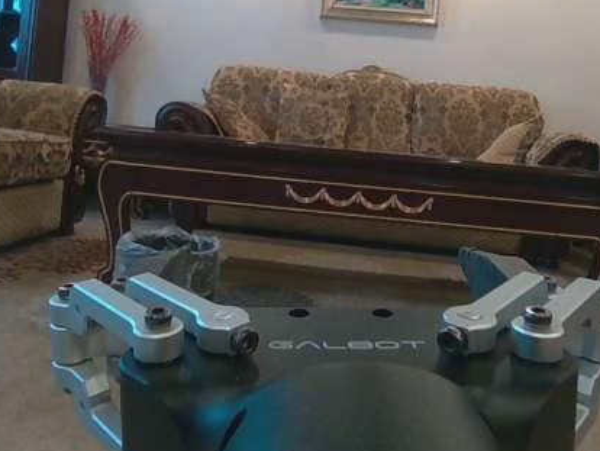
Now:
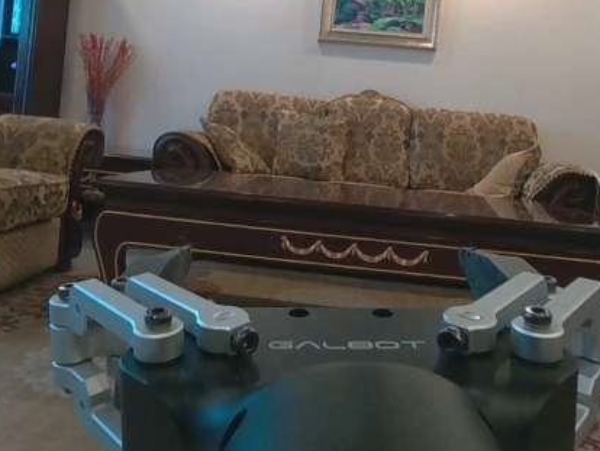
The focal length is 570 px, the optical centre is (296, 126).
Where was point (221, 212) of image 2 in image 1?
[225, 161]
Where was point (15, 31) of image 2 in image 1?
[16, 10]
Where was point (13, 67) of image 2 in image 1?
[15, 45]
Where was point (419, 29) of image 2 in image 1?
[421, 5]
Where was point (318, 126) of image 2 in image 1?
[320, 100]
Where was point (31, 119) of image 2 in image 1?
[33, 84]
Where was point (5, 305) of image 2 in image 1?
[8, 260]
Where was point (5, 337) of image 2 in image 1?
[8, 285]
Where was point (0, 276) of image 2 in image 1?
[3, 231]
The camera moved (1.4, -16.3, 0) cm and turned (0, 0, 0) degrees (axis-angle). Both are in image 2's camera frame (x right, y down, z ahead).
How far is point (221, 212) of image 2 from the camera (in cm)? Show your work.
Match in image 1: (225, 161)
Lens distortion: small
With the camera's turn undone = (225, 161) rotated by (0, 0, 0) degrees = (225, 161)
Shift in y = 161 - 212 = -51 px
Pixels from centre = 161 - 126 = 35 px
Depth = (focal length · move down - pixels from centre · move ahead) / shift = (570 · (-16.3) - 35 · 0) / (-51) = (-9291 - 0) / (-51) = -9291 / (-51) = 182.2 cm
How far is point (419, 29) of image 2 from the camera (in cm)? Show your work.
Match in image 1: (421, 5)
Lens distortion: small
With the camera's turn undone = (421, 5) rotated by (0, 0, 0) degrees = (421, 5)
Shift in y = 5 - 29 = -24 px
Pixels from centre = 5 - 126 = -121 px
Depth = (focal length · move down - pixels from centre · move ahead) / shift = (570 · (-16.3) - (-121) · 0) / (-24) = (-9291 - 0) / (-24) = -9291 / (-24) = 387.1 cm
